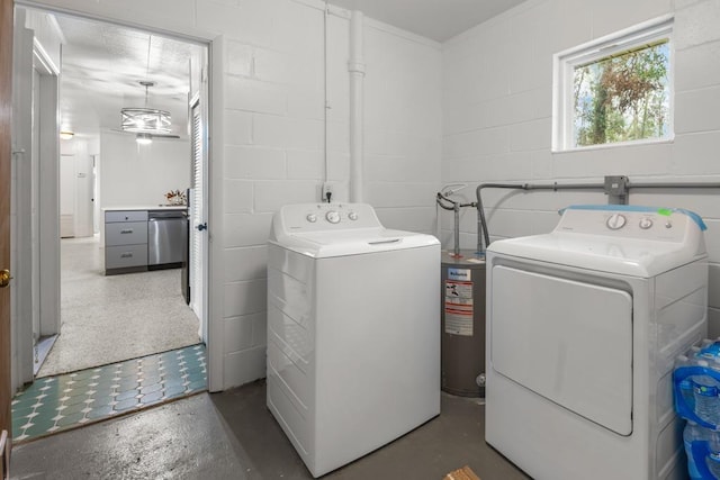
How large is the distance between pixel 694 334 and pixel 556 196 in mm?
1052

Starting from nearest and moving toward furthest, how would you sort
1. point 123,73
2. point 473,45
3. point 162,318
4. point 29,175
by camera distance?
1. point 29,175
2. point 473,45
3. point 162,318
4. point 123,73

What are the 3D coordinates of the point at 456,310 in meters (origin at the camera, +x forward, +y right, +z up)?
(2.13, 0.56, -0.41)

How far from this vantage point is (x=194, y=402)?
6.82 ft

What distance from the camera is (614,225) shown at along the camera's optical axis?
1.71 metres

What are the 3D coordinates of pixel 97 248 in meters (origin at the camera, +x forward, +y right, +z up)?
(7.31, -5.19, -0.18)

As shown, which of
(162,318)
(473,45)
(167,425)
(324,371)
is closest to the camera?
(324,371)

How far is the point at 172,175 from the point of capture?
300 inches

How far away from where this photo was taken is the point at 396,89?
287cm

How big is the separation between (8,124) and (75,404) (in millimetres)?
1512

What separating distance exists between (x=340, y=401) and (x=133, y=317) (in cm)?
276

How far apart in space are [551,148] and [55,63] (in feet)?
12.1

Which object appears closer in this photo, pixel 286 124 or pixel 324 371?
pixel 324 371

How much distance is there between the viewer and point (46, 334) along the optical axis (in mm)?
2904

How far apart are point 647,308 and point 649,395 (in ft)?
0.92

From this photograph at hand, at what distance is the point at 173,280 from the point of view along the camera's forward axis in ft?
16.2

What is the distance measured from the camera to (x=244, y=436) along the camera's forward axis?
1.80 meters

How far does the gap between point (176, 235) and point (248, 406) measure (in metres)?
4.22

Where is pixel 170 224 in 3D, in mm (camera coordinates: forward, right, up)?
(5516, -2827, 235)

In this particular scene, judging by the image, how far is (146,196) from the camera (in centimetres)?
742

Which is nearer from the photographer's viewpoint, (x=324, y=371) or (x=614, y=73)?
(x=324, y=371)

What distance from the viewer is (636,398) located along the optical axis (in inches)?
47.1

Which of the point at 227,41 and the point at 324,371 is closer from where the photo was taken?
the point at 324,371
